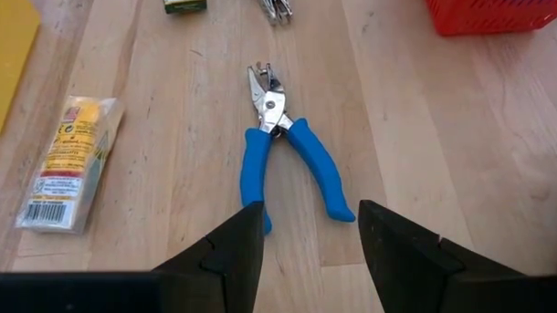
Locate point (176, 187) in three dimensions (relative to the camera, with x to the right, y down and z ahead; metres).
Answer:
(-0.068, 0.021, 0.199)

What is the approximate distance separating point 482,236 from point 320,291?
0.342 ft

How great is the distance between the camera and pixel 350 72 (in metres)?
0.235

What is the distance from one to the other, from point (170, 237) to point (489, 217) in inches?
7.89

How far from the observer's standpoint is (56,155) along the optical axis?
19.1 centimetres

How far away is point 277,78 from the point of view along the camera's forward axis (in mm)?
234

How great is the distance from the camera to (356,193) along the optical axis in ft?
0.626

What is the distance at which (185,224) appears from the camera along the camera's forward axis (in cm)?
18.8

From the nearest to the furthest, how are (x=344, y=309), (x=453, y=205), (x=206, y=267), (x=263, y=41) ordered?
1. (x=206, y=267)
2. (x=344, y=309)
3. (x=453, y=205)
4. (x=263, y=41)

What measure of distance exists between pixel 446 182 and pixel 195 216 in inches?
6.52

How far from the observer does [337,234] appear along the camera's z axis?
18.1cm

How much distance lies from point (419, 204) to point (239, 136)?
13.0 centimetres

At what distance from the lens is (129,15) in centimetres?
27.8

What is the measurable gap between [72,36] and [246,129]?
0.192m

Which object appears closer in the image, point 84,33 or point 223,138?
point 223,138

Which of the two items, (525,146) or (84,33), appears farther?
(84,33)

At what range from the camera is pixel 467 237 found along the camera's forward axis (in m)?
0.175

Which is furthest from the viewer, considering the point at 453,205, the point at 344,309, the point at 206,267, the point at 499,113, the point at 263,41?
the point at 263,41

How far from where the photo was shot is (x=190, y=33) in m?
0.263

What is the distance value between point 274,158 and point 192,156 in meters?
0.058

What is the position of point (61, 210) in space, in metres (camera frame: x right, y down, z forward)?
(-0.130, 0.032, 0.177)

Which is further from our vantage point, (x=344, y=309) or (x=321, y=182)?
(x=321, y=182)

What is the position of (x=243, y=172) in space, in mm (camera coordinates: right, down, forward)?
(-23, 11, 193)
